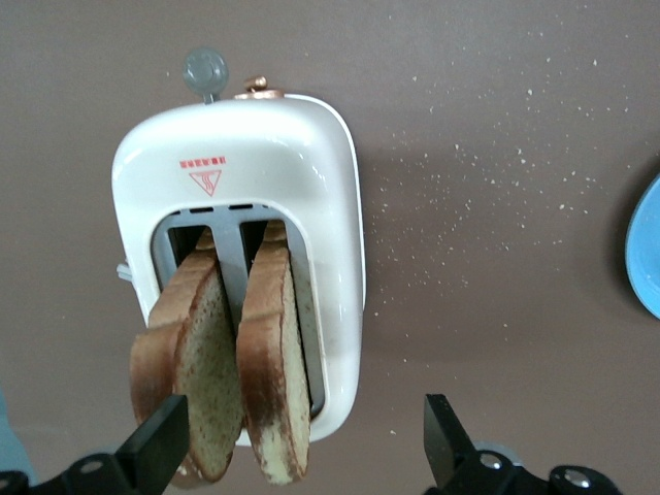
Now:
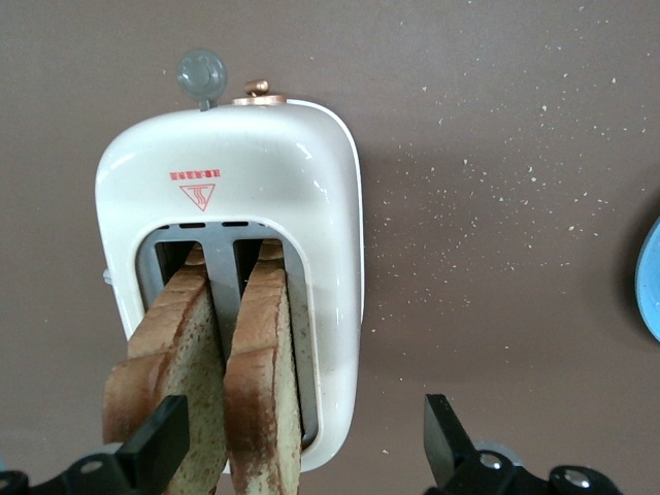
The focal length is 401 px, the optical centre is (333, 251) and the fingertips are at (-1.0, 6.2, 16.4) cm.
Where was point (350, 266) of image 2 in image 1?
[349, 244]
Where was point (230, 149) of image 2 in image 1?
[234, 137]
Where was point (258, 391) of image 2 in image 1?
[267, 349]
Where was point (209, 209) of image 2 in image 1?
[217, 194]
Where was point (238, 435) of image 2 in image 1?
[251, 389]
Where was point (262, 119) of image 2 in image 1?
[262, 110]
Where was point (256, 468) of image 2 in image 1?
[268, 419]
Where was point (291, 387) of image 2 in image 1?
[298, 357]
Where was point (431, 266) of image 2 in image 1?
[429, 249]
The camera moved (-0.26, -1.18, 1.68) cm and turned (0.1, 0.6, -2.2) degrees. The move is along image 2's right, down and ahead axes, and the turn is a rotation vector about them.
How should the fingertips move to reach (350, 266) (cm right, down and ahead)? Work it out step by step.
Match in image 1: (349, 244)
Lens distortion: small
With the camera's turn undone = (349, 244) rotated by (-0.1, -0.6, 2.2) degrees = (345, 245)
Shift in y = 245 - 266 = -21 px
Pixels from centre = 245 - 251 = -6 px
Depth = (focal length * move down - pixels from centre * move ahead) / shift = (401 * (-1.18) - (-6) * 1.68) / (-21) = (-473.18 - (-10.08)) / (-21) = -463.1 / (-21) = 22.1 cm
Right of the camera = (x - centre x) * depth / focal length = (350 - 333) * 22.1 / 401 = 0.9 cm
Down from the camera = (y - centre y) * depth / focal length = (266 - 251) * 22.1 / 401 = 0.8 cm
Offset = (right, down, depth) - fingertips = (0.9, 0.8, 22.1) - (-1.0, 6.2, 16.4) = (1.9, -5.4, 5.7) cm
Between the fingers? no
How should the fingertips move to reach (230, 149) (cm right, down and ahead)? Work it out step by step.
Match in image 1: (234, 137)
Lens distortion: small
With the camera's turn undone = (234, 137) rotated by (-0.1, -0.6, 2.2) degrees = (234, 134)
Shift in y = 134 - 149 = -15 px
Pixels from centre = 134 - 251 = -117 px
Depth = (focal length * move down - pixels from centre * move ahead) / shift = (401 * (-1.18) - (-117) * 1.68) / (-15) = (-473.18 - (-196.56)) / (-15) = -276.62 / (-15) = 18.4 cm
Right of the camera = (x - centre x) * depth / focal length = (230 - 333) * 18.4 / 401 = -4.7 cm
Down from the camera = (y - centre y) * depth / focal length = (149 - 251) * 18.4 / 401 = -4.7 cm
Offset = (right, down, depth) - fingertips = (-4.7, -4.7, 18.4) - (-1.0, 6.2, 16.4) = (-3.7, -10.9, 2.0) cm
Between the fingers? no
